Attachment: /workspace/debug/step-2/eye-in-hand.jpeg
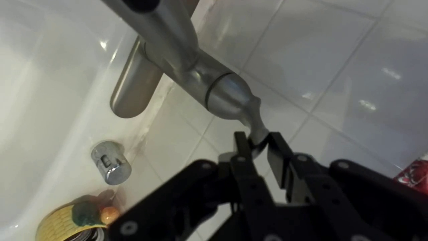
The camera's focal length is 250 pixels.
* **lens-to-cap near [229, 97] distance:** 9.6 inches
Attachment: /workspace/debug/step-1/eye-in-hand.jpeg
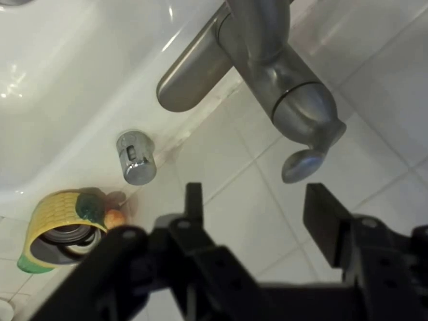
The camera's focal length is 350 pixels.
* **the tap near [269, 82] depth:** 11.8 inches
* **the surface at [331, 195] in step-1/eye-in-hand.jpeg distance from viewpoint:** 6.0 inches
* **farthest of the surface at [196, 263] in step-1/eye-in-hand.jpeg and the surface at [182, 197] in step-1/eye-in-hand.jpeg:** the surface at [182, 197] in step-1/eye-in-hand.jpeg
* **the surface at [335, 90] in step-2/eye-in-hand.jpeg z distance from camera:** 10.1 inches
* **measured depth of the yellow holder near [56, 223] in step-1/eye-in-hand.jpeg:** 18.0 inches
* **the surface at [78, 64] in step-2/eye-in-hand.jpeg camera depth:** 14.5 inches
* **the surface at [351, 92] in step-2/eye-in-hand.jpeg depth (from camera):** 9.8 inches
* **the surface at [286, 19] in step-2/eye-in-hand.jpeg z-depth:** 11.8 inches
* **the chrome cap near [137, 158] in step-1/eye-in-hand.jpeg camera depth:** 17.1 inches
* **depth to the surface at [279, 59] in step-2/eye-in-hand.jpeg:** 11.8 inches
